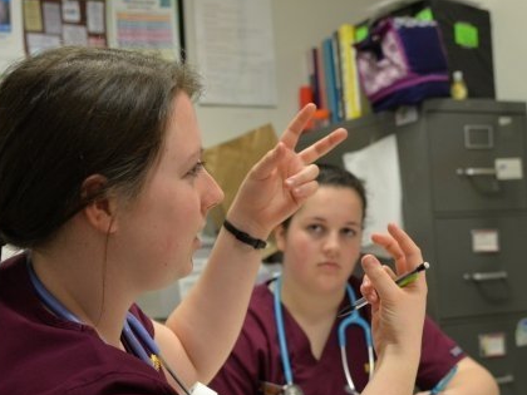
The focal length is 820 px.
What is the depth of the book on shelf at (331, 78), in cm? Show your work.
Opposite edges: (327, 37), (336, 122)
Actual size ~ 31.9 cm
Size in the image = sqrt((336 - 327)**2 + (122 - 37)**2) = 85 px
Depth = focal length * actual size / size in the image = 820 * 31.9 / 85 = 307.7 cm
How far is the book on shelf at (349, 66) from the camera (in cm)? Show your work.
Opposite edges: (345, 24), (353, 119)
Actual size ~ 34.2 cm
Size in the image = sqrt((353 - 345)**2 + (119 - 24)**2) = 95 px
Depth = focal length * actual size / size in the image = 820 * 34.2 / 95 = 295.2 cm
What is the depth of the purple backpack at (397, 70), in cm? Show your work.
Opposite edges: (356, 64), (448, 64)
Actual size ~ 28.7 cm
Size in the image = 448 - 356 = 92 px
Depth = focal length * actual size / size in the image = 820 * 28.7 / 92 = 255.8 cm
